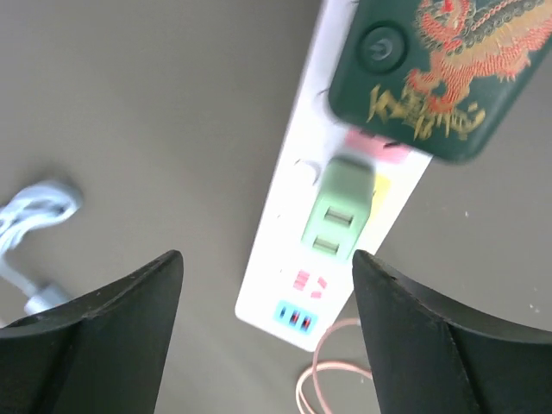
Towing the white power strip and the green adapter away from the lens together, is the green adapter the trailing one? -> Yes.
Pulled directly away from the camera, would the white power strip lead the way ahead of the green adapter? -> Yes.
After a quarter turn clockwise of the image, which of the white power strip or the green adapter lies closer to the left edge? -> The white power strip.
Suppose the image is rotated 180 degrees. Which of the green adapter or the white power strip would end up nearer the top edge? -> The white power strip.
